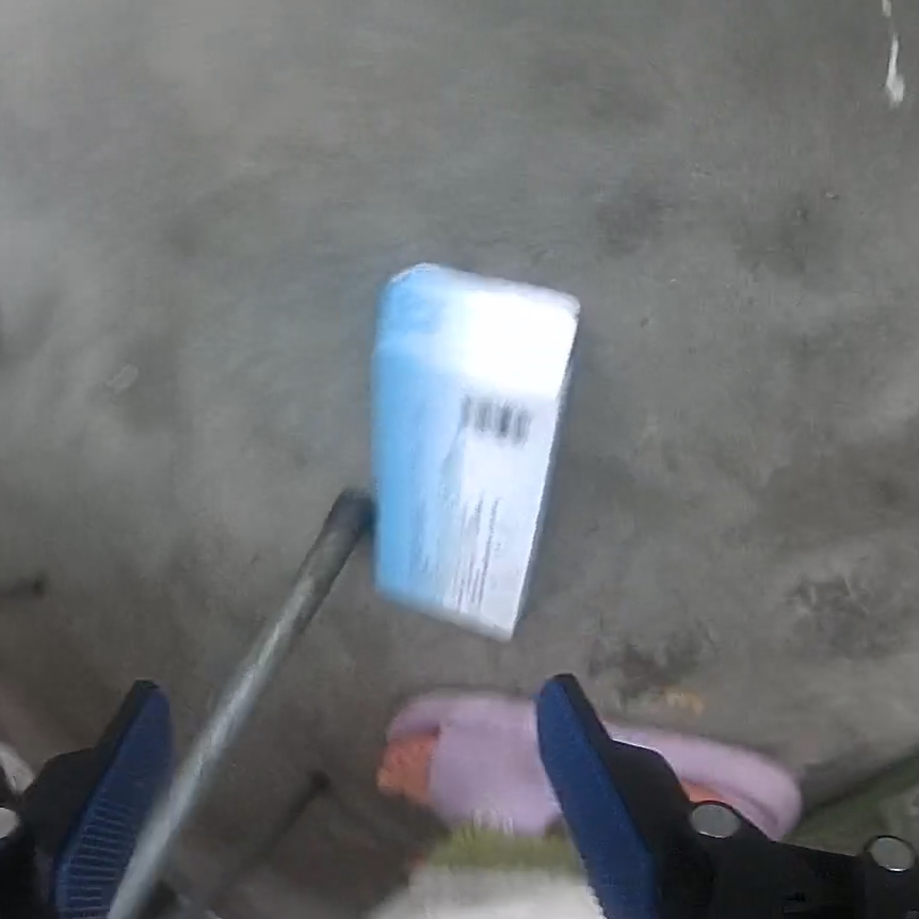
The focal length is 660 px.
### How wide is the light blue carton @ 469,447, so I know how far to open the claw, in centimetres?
7.0

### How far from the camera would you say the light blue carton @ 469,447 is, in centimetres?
23.6

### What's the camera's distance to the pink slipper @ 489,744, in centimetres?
33.3

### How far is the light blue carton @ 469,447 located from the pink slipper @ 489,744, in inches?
7.0

